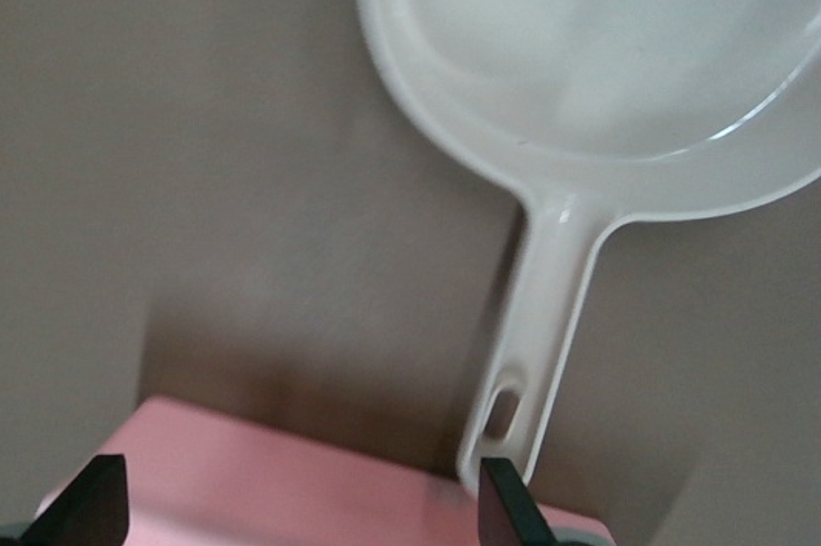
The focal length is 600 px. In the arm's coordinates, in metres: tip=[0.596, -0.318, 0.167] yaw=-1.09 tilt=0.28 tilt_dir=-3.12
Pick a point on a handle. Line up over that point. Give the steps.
Handle: pixel (568, 229)
Where the gripper would land: (360, 281)
Offset right in the image ~ 0.094 m
Offset up in the image ~ 0.044 m
Image right, in the arm's axes = (cos(yaw), sin(yaw)) = (cos(-1.09), sin(-1.09)) = (0.462, -0.887)
Image up, in the arm's axes = (-sin(yaw), cos(yaw)) = (0.887, 0.462)
Move = offset right * image right + offset up * image up = 0.094 * (0.462, -0.887) + 0.044 * (0.887, 0.462) = (0.082, -0.063) m
Target = tip + move = (0.596, -0.318) + (0.082, -0.063) = (0.678, -0.381) m
Length of the move = sqrt(0.082**2 + (-0.063)**2) = 0.103 m
Lined up before moving (within 0.02 m)? 0.103 >= 0.02, so no
